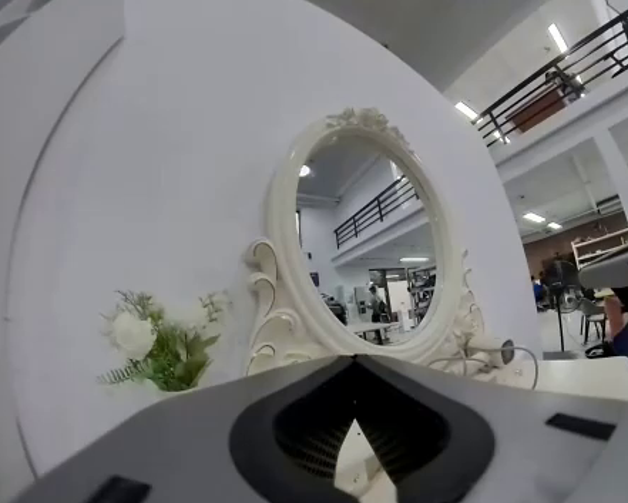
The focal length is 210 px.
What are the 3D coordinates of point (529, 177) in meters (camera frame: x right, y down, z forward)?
(3.198, -1.139, 2.151)

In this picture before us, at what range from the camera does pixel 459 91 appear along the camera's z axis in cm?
356.0

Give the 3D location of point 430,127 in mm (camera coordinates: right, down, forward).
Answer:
(501, -558, 775)

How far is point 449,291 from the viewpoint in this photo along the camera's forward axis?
1.700ft

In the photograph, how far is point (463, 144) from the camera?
0.881 m

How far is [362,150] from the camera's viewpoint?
0.602m

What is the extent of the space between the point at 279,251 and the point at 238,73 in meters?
0.547

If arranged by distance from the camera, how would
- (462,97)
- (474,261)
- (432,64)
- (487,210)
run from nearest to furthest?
(474,261) < (487,210) < (432,64) < (462,97)

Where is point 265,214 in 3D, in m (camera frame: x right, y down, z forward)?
(-0.097, -0.073, 0.425)

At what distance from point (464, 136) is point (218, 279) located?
1370 millimetres

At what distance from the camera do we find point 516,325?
615mm

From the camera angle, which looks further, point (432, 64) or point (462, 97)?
point (462, 97)

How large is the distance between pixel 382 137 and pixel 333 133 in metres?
0.172

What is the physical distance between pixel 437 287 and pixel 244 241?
52.3cm

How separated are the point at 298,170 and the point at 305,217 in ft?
0.347

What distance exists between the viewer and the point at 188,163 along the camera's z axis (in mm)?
407

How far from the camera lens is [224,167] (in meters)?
0.429

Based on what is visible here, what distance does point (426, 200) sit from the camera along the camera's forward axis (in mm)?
621

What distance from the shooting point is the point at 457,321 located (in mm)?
494

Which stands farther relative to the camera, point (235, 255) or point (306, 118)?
point (306, 118)

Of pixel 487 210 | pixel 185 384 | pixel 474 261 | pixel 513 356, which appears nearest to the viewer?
pixel 185 384

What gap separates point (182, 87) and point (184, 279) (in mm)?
487
